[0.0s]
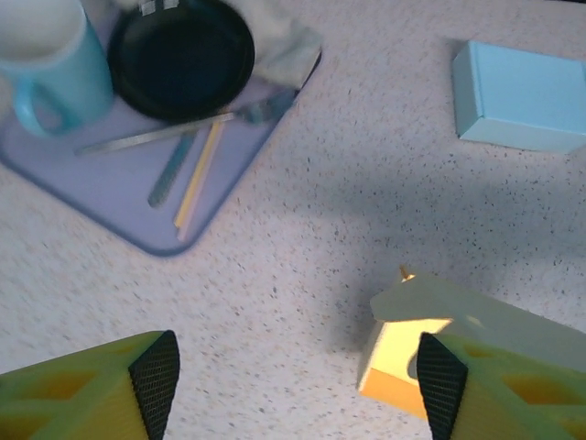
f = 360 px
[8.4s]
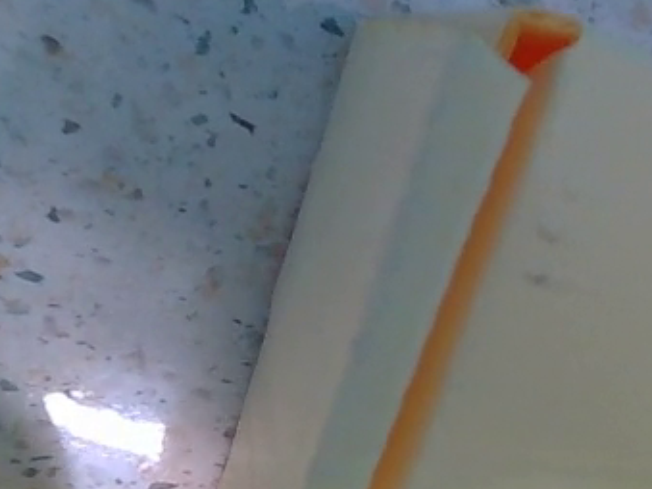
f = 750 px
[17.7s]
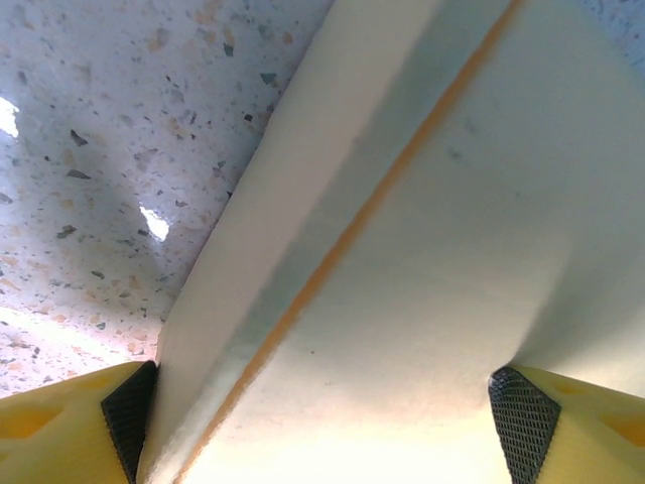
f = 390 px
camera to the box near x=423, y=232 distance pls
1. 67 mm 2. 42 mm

1

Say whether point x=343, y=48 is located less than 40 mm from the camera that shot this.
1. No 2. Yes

1

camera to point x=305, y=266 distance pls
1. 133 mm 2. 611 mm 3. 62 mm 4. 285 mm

3

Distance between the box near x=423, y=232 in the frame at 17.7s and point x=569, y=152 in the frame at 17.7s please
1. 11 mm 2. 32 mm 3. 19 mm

2

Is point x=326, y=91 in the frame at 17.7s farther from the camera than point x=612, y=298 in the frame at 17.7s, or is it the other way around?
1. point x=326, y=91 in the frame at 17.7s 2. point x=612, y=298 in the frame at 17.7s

2

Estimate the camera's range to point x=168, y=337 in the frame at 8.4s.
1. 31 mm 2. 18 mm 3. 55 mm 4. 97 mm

4

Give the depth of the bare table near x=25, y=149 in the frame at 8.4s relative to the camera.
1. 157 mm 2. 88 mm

2

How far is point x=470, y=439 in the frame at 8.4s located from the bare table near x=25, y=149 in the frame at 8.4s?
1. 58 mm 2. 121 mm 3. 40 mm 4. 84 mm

1

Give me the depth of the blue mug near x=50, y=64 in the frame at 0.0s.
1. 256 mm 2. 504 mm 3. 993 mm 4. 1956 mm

1

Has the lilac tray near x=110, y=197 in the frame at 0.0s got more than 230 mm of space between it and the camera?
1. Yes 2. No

1

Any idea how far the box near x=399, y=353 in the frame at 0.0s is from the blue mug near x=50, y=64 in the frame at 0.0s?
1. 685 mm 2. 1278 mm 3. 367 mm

3

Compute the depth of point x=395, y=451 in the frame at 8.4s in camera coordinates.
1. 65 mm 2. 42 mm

1

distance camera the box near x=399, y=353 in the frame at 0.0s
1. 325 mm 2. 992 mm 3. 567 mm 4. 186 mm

1

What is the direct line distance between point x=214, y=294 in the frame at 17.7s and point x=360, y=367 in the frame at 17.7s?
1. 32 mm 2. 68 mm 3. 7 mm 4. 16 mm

1

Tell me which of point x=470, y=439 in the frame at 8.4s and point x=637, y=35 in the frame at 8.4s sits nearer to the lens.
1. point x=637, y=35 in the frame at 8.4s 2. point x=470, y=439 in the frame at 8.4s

2

